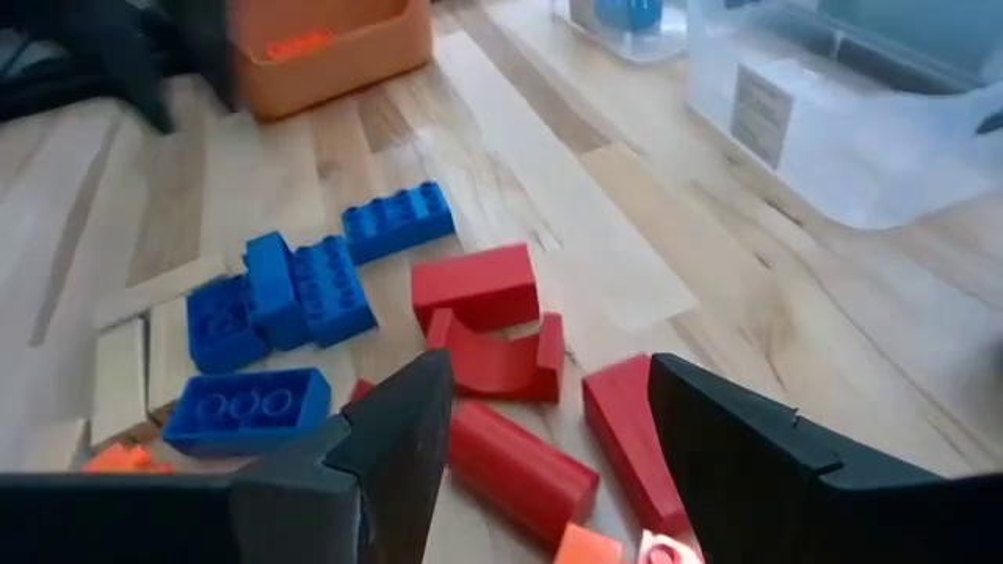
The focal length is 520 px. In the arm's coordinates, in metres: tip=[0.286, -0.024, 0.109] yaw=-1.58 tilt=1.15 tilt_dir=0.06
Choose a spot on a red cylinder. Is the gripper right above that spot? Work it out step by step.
Red cylinder: pixel (541, 486)
Where the gripper would land: (584, 526)
Error right in the image ≈ -0.014 m
Error up in the image ≈ 0.015 m
Image right, in the arm's axes = (cos(yaw), sin(yaw)) = (cos(-1.58), sin(-1.58)) = (-0.009, -1.000)
Image up, in the arm's axes = (-sin(yaw), cos(yaw)) = (1.000, -0.009)
Move = error right × image right + error up × image up = -0.014 × (-0.009, -1.000) + 0.015 × (1.000, -0.009) = (0.015, 0.014) m
Target = tip + move = (0.286, -0.024) + (0.015, 0.014) = (0.301, -0.010) m
Distance to move = √(0.015² + 0.014²) = 0.021 m
Lined up (within 0.02 m)? 0.021 ≥ 0.02, so no
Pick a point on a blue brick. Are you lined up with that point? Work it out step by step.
Blue brick: pixel (242, 412)
Where the gripper would land: (584, 526)
Error right in the image ≈ -0.149 m
Error up in the image ≈ 0.059 m
Image right, in the arm's axes = (cos(yaw), sin(yaw)) = (cos(-1.58), sin(-1.58)) = (-0.009, -1.000)
Image up, in the arm's axes = (-sin(yaw), cos(yaw)) = (1.000, -0.009)
Move = error right × image right + error up × image up = -0.149 × (-0.009, -1.000) + 0.059 × (1.000, -0.009) = (0.060, 0.148) m
Target = tip + move = (0.286, -0.024) + (0.060, 0.148) = (0.346, 0.124) m
Distance to move = √(0.060² + 0.148²) = 0.160 m
Lined up (within 0.02 m)? 0.160 ≥ 0.02, so no
